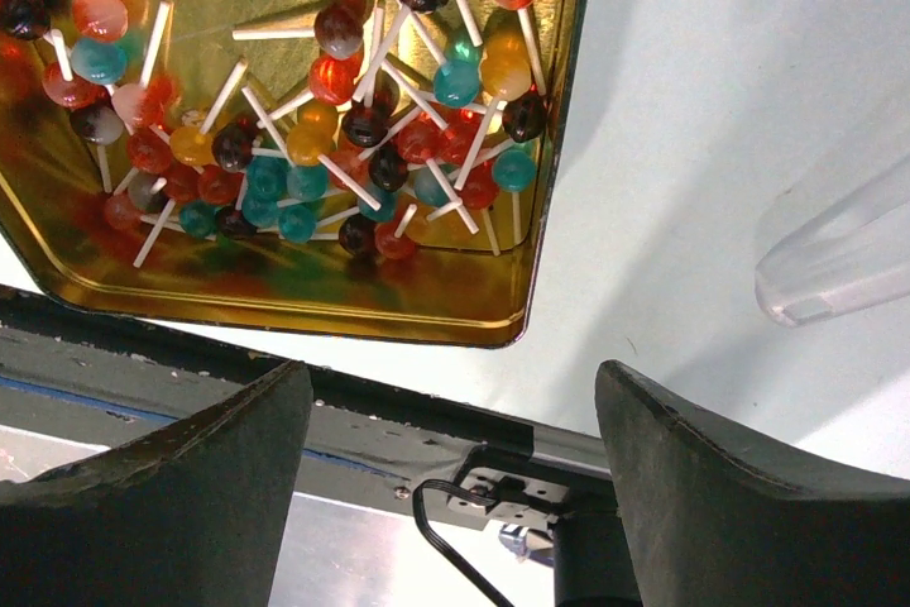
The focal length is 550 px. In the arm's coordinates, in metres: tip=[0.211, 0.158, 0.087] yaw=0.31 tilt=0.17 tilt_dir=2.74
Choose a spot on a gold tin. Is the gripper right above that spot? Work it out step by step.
Gold tin: at (446, 297)
Going straight down, the gripper lands at: (477, 212)
Offset right in the picture ~ -0.008 m
Offset up in the picture ~ -0.025 m
Picture right, in the arm's axes = (cos(yaw), sin(yaw)) = (cos(0.31), sin(0.31)) = (0.952, 0.305)
Picture up, in the arm's axes = (-sin(yaw), cos(yaw)) = (-0.305, 0.952)
Move = offset right * picture right + offset up * picture up = -0.008 * (0.952, 0.305) + (-0.025) * (-0.305, 0.952) = (0.000, -0.026) m
New position = tip + move = (0.211, 0.158) + (0.000, -0.026) = (0.211, 0.132) m
Length of the move = sqrt(0.000**2 + (-0.026)**2) = 0.026 m
Lined up (within 0.02 m)? 0.026 >= 0.02, so no
